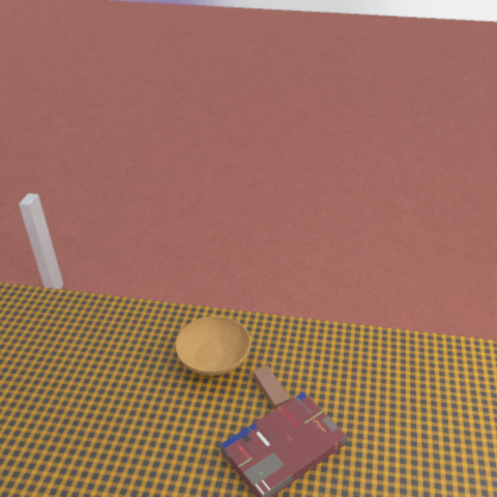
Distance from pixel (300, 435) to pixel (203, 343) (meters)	0.273 meters
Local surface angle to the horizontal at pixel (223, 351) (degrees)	0 degrees
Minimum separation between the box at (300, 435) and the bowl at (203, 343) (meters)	0.105 meters
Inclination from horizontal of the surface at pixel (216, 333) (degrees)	36 degrees
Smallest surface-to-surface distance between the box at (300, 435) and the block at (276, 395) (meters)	0.006 meters
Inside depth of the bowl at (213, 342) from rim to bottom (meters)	0.035 meters
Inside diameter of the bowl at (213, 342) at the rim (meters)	0.129 meters
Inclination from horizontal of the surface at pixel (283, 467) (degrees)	0 degrees
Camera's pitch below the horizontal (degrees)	38 degrees
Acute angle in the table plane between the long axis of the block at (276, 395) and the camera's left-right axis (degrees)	64 degrees
